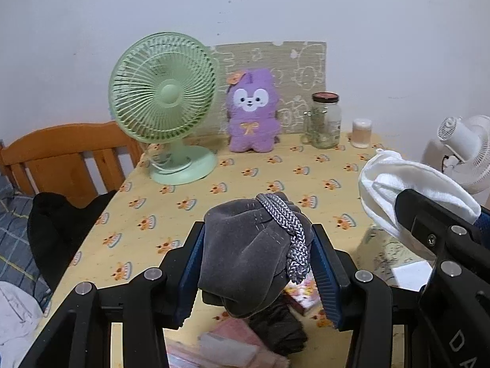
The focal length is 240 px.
Give your best guess for how wide the purple plush is. Answer: 13.1 centimeters
Seen from the camera, which is farther off, the dark cloth or the wooden chair? Answer: the wooden chair
Not the pixel distance, the real one: how far is the green fan near column 164, row 105 from the dark grey drawstring pouch near column 248, row 255? Answer: 38.3 centimeters
Tell me which of the small cup and the dark grey drawstring pouch sits nearer to the lens. Answer: the dark grey drawstring pouch
Estimate how far from the lens the purple plush is. Answer: 61.3 centimeters
